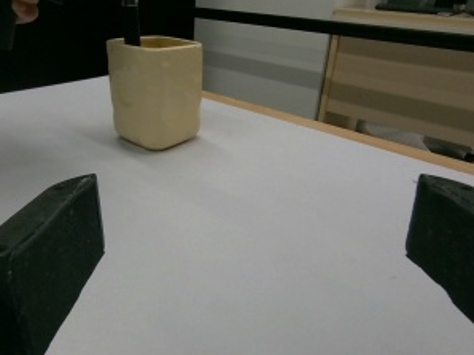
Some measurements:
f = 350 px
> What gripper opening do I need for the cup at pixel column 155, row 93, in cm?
Around 9.8 centimetres
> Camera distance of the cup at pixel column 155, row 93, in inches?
Around 13.8 inches
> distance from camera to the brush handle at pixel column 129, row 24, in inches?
Around 14.4 inches
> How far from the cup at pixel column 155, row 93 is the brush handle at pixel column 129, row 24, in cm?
Around 8.3 centimetres
